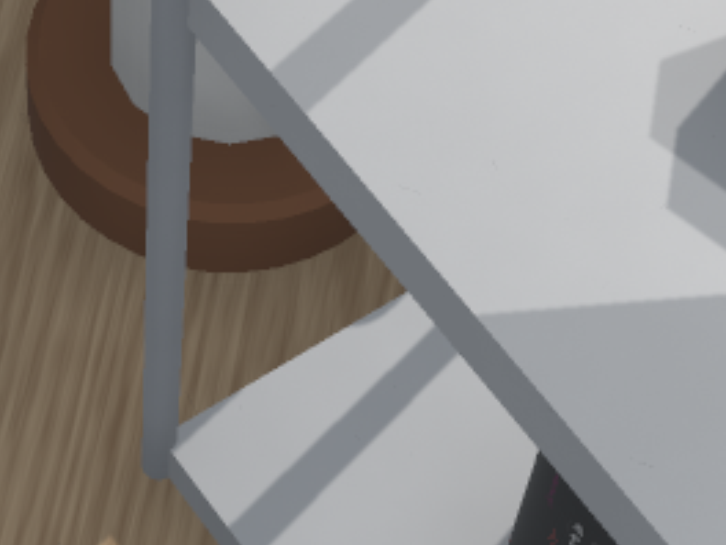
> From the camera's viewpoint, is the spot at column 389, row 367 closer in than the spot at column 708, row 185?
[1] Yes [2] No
[2]
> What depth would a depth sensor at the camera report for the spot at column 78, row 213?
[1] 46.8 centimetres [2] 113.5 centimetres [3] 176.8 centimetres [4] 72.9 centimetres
[4]
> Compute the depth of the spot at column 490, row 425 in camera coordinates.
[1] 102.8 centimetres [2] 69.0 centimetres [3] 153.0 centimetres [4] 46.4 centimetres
[2]
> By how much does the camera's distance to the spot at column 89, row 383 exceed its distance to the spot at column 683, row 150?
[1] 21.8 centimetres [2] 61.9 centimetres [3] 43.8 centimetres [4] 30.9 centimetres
[1]
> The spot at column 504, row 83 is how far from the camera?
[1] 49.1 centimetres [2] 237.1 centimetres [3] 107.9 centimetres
[1]
